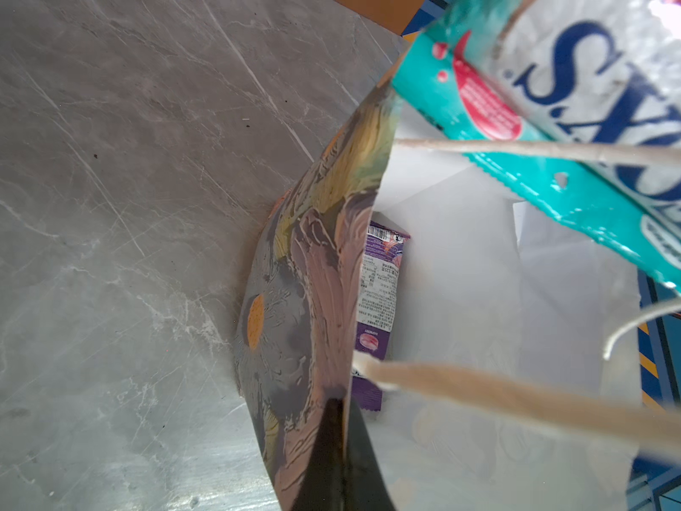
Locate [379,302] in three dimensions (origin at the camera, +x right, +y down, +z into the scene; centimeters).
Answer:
(4.3, 4.8, 31.6)

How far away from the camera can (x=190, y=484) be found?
27.0 centimetres

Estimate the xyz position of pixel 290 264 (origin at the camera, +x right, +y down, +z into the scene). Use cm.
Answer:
(-2.6, 0.4, 15.0)

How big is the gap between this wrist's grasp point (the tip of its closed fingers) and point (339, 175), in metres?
0.079

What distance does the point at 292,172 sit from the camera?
367 millimetres

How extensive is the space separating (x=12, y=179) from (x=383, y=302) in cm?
35.7

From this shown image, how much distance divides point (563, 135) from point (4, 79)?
42.6cm

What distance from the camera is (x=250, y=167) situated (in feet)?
1.132

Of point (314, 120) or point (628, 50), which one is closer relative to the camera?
point (628, 50)

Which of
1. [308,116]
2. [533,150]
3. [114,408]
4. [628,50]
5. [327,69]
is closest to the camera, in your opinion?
[628,50]

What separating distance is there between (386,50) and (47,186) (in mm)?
492

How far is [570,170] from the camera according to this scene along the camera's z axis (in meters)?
0.086

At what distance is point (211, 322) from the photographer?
11.79 inches

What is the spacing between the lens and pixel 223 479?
0.281 m

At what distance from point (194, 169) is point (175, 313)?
0.145m

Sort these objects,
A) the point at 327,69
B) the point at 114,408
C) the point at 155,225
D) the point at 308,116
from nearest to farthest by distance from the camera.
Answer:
1. the point at 114,408
2. the point at 155,225
3. the point at 308,116
4. the point at 327,69

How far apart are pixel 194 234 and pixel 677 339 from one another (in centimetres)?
91.1

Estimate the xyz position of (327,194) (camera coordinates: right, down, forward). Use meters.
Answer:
(-0.005, -0.023, 0.116)

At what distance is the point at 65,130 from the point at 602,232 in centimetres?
40.6

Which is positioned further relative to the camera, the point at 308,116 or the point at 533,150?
the point at 308,116

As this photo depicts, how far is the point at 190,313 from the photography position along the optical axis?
293 millimetres

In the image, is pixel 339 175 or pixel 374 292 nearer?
pixel 339 175

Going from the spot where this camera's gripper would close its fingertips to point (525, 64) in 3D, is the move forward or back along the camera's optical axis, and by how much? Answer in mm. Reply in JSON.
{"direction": "back", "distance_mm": 22}

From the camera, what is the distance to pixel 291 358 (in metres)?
0.133

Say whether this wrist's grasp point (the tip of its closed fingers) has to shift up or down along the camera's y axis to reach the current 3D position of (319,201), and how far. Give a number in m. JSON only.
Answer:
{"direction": "up", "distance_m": 0.071}

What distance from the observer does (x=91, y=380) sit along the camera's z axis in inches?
9.94

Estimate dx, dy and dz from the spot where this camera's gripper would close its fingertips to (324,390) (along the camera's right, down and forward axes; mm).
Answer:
(-6, -7, 2)
